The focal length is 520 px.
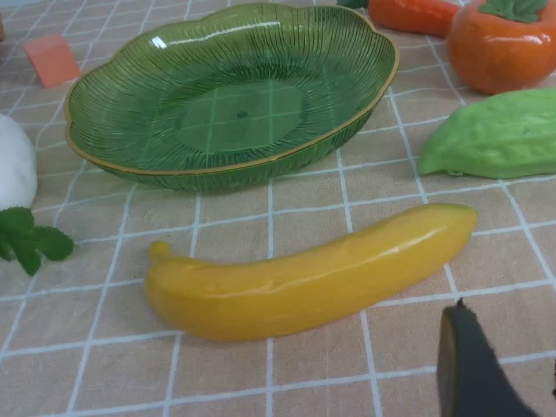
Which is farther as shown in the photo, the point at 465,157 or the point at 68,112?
the point at 68,112

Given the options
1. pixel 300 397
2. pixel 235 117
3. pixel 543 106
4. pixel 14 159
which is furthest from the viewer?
pixel 235 117

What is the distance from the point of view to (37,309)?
0.31m

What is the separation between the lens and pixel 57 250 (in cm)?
33.4

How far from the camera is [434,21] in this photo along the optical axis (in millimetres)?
463

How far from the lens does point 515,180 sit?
0.32 metres

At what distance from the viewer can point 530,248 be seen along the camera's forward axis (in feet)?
0.91

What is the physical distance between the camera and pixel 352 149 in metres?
0.37

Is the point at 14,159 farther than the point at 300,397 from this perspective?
Yes

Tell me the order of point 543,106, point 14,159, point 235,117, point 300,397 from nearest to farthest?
point 300,397
point 543,106
point 14,159
point 235,117

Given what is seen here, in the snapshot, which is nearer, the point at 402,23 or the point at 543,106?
the point at 543,106

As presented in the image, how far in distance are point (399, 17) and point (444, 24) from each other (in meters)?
0.04

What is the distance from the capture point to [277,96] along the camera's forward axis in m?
0.45

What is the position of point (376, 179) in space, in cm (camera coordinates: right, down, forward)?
(6.5, -1.9, 34.2)

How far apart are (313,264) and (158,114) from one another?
0.841 feet

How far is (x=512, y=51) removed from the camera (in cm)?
35.2

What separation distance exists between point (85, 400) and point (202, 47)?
0.33m

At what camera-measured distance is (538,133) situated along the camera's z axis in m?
0.29

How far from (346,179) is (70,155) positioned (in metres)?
0.23

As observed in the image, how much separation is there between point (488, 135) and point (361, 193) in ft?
0.28

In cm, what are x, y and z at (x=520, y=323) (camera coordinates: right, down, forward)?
(11.6, 5.5, 24.4)

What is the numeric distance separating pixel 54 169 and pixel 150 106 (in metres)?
0.09

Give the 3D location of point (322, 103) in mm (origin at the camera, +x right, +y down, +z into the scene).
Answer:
(36, -85, 424)
